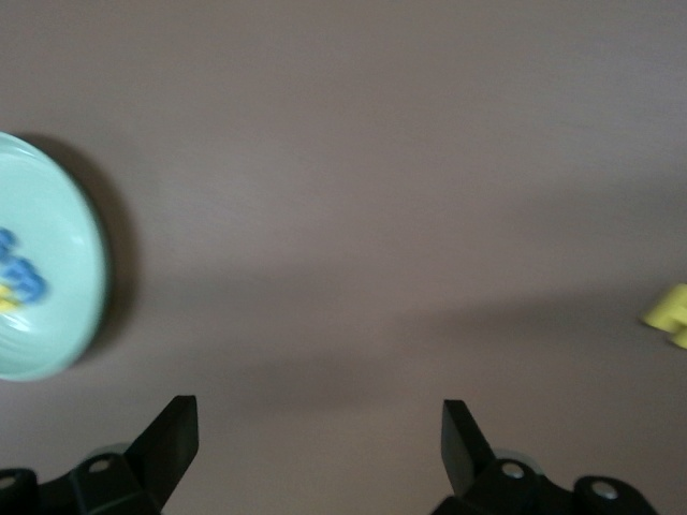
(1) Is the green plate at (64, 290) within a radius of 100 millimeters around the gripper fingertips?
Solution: No.
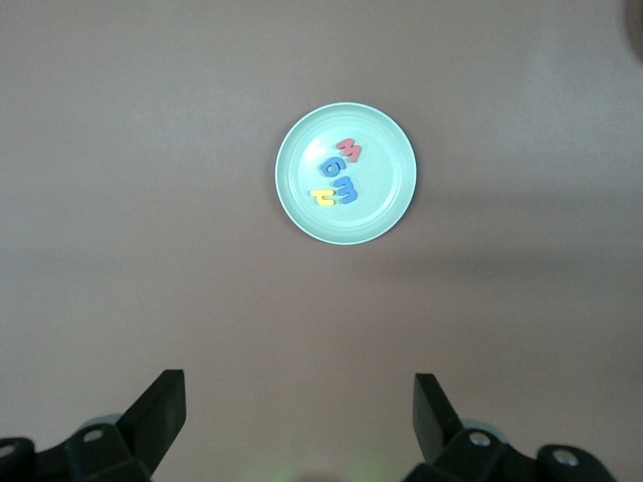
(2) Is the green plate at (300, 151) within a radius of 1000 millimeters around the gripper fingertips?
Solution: Yes.
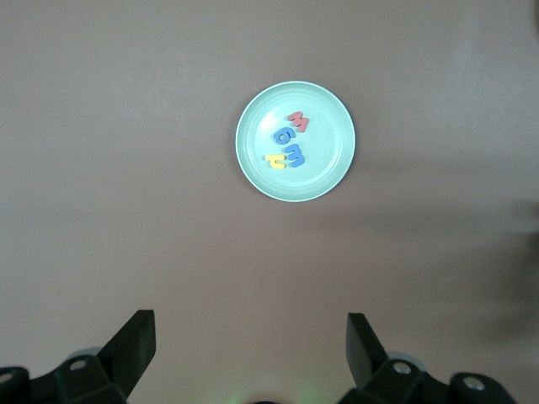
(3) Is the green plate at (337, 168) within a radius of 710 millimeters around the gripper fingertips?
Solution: Yes.
